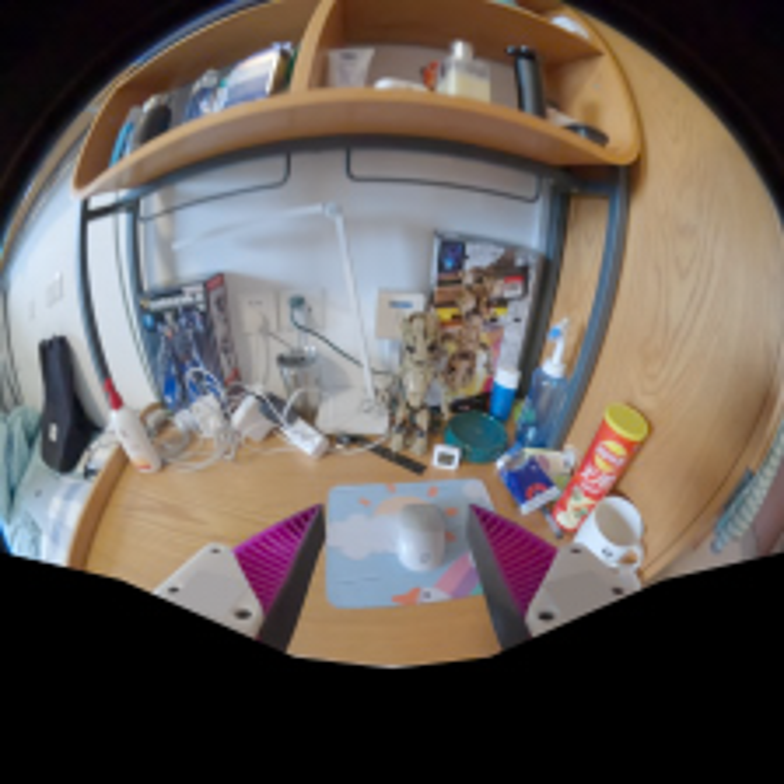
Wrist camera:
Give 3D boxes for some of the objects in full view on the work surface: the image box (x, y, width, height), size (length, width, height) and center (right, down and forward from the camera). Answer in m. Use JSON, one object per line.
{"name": "small white digital clock", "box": [430, 444, 32, 25], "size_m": [0.046, 0.012, 0.041], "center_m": [0.095, 0.115, 0.515]}
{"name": "white power strip", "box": [284, 420, 45, 38], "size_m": [0.076, 0.039, 0.045], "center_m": [-0.152, 0.092, 0.531]}

